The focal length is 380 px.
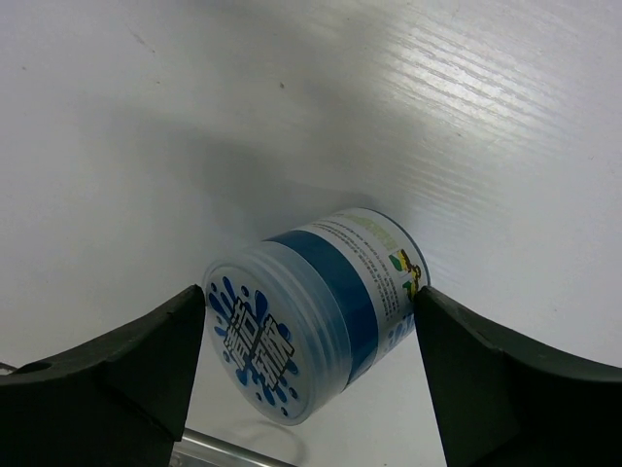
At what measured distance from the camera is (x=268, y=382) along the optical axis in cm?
12.9

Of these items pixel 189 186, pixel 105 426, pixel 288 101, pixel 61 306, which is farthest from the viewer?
pixel 61 306

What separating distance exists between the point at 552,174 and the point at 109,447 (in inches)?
7.46

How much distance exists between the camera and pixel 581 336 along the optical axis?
0.678ft

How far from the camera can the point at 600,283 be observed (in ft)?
0.630

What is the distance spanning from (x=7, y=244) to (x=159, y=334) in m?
0.173

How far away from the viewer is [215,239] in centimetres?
20.0

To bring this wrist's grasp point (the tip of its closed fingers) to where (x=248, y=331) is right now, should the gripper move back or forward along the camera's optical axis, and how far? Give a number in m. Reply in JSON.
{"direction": "back", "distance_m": 0.020}

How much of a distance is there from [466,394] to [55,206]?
21.1cm

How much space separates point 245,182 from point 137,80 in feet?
0.212

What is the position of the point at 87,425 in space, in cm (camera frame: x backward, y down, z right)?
(-7.0, 3.5, -4.3)

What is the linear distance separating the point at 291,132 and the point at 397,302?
0.088 m

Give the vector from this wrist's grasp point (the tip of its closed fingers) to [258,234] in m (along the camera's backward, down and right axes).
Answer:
(-0.048, -0.023, -0.028)

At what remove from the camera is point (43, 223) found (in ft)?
0.669

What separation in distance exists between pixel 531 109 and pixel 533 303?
0.328 feet

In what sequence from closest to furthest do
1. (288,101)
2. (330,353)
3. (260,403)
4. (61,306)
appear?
(330,353), (260,403), (288,101), (61,306)

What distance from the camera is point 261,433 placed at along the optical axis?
26.2cm

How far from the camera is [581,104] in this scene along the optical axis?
0.158 m

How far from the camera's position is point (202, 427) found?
0.265 meters

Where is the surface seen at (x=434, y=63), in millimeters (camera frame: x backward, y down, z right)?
(-156, -72, 48)

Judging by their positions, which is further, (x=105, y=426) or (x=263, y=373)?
(x=263, y=373)

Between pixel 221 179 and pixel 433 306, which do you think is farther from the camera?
pixel 221 179

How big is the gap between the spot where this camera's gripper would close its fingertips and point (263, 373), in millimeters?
35

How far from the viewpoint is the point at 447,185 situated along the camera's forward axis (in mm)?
177

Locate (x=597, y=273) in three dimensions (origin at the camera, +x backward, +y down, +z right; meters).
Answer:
(-0.190, 0.018, 0.140)

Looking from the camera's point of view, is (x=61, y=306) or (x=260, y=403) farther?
(x=61, y=306)

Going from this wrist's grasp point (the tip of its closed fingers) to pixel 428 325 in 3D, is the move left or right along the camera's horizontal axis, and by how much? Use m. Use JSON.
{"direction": "right", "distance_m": 0.041}
